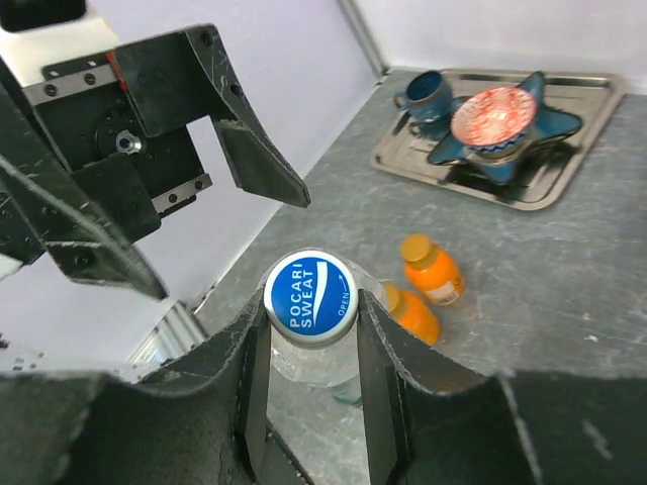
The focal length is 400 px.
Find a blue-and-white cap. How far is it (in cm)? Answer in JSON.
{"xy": [310, 287], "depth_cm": 12.3}
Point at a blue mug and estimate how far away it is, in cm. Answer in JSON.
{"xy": [428, 96], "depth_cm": 69.1}
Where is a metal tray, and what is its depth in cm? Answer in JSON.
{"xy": [591, 96], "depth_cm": 59.1}
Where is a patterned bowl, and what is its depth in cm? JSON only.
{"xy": [495, 118], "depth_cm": 63.1}
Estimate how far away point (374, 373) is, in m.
0.074
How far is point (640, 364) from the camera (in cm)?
40.6
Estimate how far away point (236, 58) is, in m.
0.754
